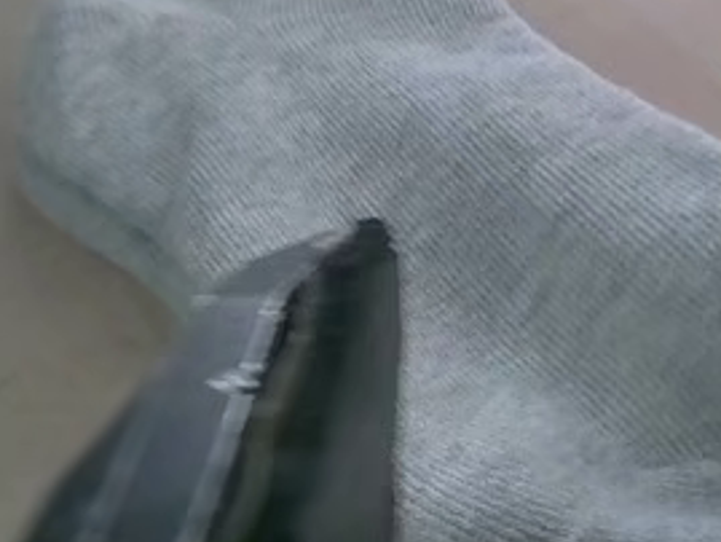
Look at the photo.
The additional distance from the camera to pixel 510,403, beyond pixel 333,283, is 55 millimeters.
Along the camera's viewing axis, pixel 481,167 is 151 millimeters out.
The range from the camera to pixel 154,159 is 178 millimeters.
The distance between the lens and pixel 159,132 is 180 millimeters.
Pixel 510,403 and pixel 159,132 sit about 78 millimeters from each other.
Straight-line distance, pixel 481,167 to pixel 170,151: 55 millimeters.
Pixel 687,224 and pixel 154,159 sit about 88 millimeters from each other.
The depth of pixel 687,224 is 136 millimeters.
